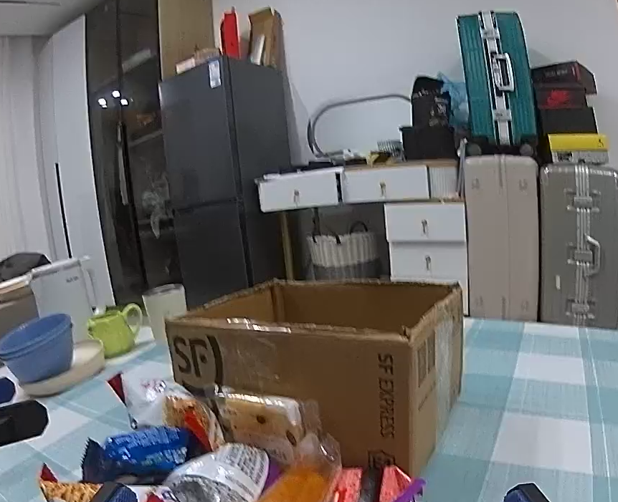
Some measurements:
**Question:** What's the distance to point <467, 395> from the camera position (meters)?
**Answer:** ~0.43 m

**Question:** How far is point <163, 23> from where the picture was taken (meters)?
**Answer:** ~3.06 m

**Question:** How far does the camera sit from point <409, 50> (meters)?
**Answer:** ~2.82 m

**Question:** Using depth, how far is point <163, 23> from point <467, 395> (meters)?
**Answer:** ~3.57 m

